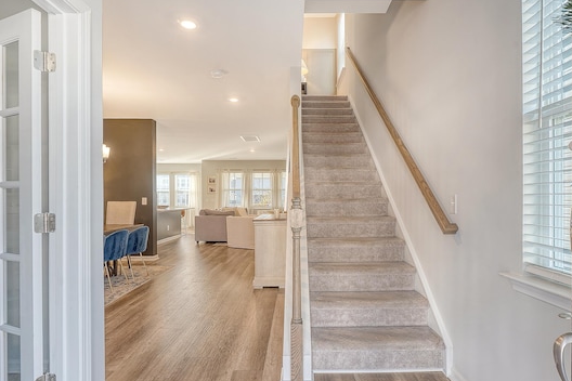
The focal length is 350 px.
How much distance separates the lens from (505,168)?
1554 millimetres

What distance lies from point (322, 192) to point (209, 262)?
3.31 m

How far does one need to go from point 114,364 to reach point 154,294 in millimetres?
1751

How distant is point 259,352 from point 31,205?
5.69ft

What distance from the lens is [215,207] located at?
1253cm

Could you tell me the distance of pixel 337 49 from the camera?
25.8 feet

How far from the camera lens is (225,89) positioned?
14.7ft

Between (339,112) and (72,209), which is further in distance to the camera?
(339,112)

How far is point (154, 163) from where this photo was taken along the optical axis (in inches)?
250

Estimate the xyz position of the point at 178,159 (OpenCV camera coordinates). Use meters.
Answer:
(-3.71, -1.05, 12.32)

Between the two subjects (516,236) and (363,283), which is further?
(363,283)

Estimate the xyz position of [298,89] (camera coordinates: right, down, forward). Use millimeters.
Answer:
(149, -1138, 3942)

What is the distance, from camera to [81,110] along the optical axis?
66.1 inches

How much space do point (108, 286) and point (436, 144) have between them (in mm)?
4170

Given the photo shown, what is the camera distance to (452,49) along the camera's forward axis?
2103 mm

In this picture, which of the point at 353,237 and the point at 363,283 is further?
the point at 353,237

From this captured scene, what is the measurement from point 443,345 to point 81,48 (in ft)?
8.50

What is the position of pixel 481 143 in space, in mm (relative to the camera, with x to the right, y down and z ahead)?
(1025, -246, 1756)

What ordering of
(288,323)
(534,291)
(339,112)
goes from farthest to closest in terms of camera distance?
(339,112) → (288,323) → (534,291)

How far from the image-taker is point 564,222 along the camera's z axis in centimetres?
125

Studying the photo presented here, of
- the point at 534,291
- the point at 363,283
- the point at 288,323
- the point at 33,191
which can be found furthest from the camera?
the point at 363,283

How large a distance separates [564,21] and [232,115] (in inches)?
224

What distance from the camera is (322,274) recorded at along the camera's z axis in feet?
8.82
